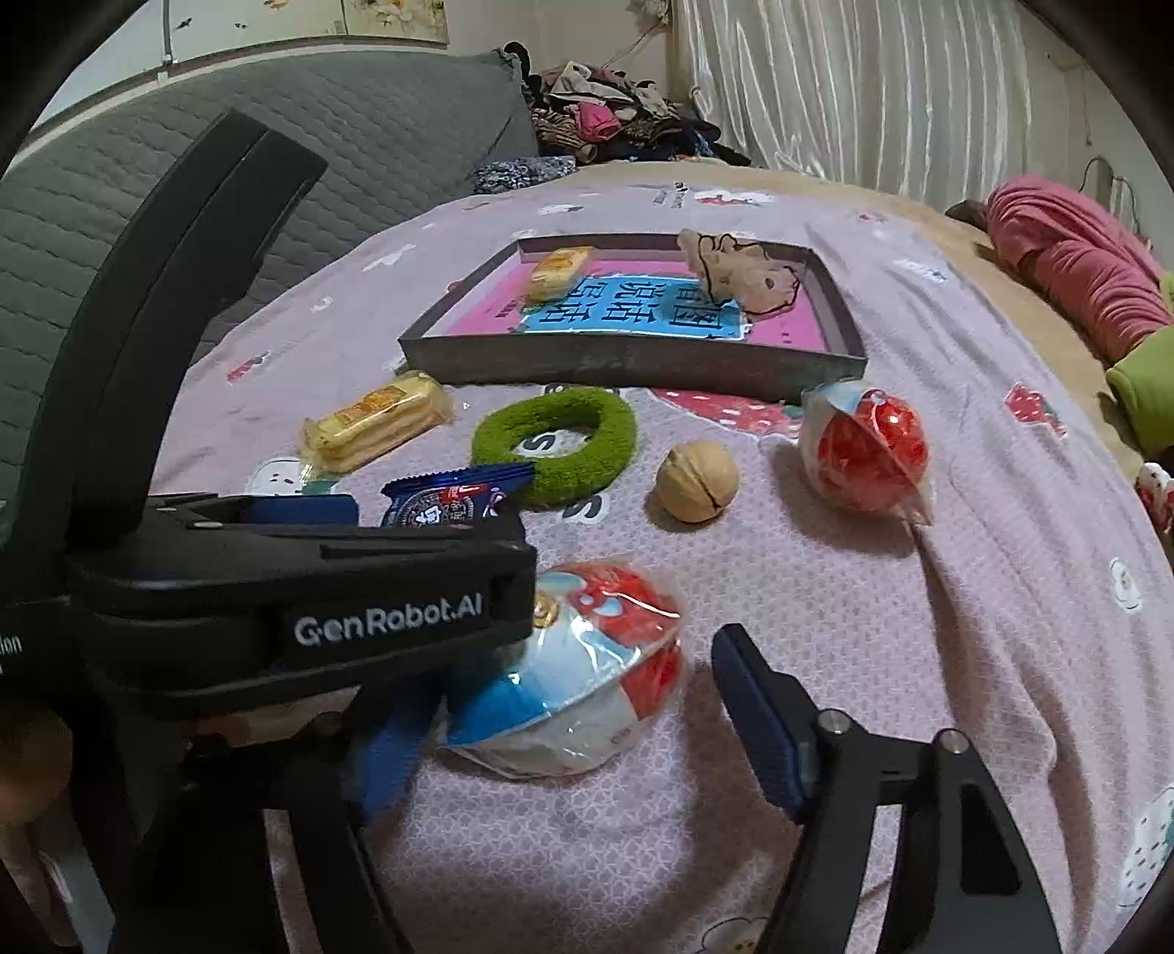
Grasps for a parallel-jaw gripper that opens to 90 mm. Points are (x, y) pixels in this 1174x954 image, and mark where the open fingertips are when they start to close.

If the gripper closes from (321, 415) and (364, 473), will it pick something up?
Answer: Yes

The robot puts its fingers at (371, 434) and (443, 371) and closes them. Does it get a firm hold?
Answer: No

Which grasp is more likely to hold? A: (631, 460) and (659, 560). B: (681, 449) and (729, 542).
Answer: B

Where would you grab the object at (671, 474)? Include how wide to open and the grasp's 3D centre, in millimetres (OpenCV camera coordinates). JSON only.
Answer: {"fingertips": [[632, 500], [754, 487]], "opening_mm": 50, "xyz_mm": [44, -8, 175]}

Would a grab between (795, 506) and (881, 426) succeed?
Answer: Yes

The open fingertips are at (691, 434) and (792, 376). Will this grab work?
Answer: No

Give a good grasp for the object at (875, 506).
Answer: [[779, 429], [940, 497]]

